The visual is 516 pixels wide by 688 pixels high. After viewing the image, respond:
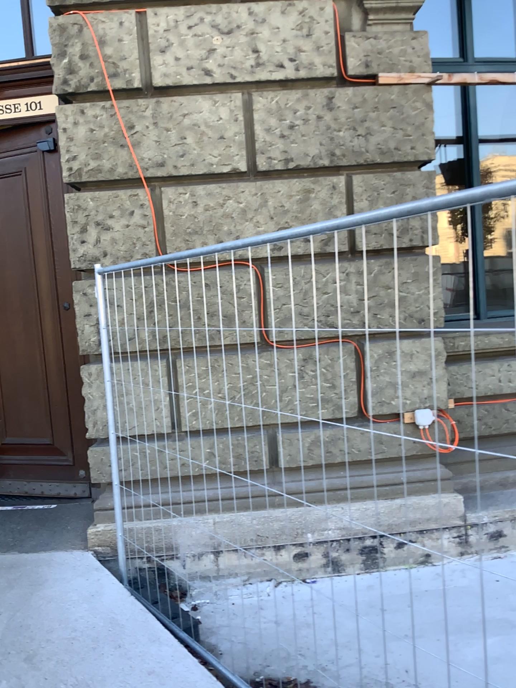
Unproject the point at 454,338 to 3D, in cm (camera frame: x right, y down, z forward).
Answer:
(135, 1, 388)

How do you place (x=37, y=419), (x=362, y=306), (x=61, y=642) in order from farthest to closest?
(x=37, y=419) → (x=61, y=642) → (x=362, y=306)

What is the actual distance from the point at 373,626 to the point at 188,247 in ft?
7.45

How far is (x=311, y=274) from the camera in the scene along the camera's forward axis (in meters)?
1.98

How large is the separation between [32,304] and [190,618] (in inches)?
103

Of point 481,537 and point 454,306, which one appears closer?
point 481,537

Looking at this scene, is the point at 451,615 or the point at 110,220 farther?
the point at 110,220

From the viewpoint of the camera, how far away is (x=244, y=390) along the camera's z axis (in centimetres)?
340

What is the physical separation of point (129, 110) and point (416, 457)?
2.75 meters

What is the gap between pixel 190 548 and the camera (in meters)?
3.39

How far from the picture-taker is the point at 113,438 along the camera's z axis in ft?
10.9

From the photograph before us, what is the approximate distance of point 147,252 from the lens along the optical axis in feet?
11.0

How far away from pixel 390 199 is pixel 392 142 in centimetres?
33

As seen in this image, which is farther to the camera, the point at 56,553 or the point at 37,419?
the point at 37,419

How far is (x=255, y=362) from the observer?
3.36 meters

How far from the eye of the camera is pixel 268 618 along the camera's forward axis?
298cm

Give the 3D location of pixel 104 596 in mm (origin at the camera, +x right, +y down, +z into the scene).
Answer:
(-773, 1322, 2887)

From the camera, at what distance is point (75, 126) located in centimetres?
332

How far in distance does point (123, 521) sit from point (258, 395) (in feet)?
3.76

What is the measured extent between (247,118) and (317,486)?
2265mm

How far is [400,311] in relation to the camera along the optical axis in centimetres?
340

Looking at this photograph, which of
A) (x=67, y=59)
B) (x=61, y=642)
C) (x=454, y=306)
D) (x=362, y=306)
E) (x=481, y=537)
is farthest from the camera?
(x=454, y=306)

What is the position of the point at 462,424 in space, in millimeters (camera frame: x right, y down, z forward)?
(1398, 600, 3867)
